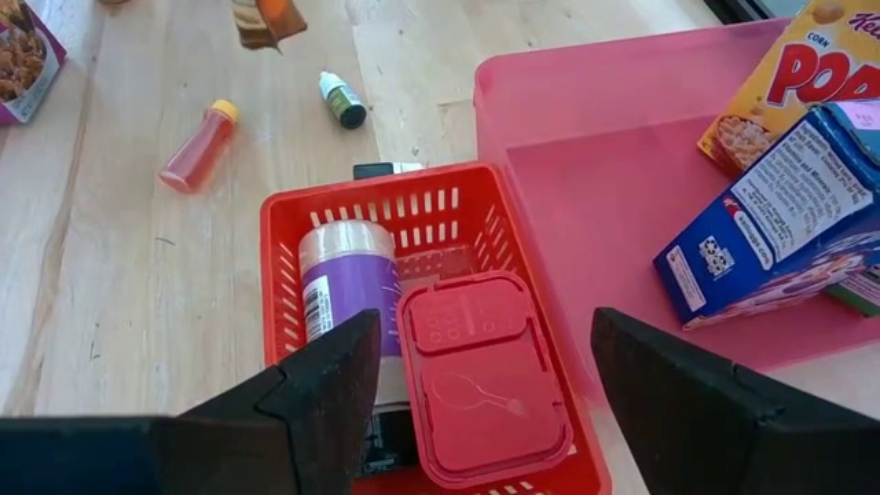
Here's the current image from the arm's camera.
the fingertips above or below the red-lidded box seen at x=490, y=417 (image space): above
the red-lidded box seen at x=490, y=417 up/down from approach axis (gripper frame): down 4cm
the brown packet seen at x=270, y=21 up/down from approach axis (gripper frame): up 10cm
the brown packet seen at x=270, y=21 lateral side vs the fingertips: left
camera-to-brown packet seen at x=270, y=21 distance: 34cm
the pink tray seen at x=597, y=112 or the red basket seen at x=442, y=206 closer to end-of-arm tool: the red basket
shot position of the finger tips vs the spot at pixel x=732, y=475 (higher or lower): higher
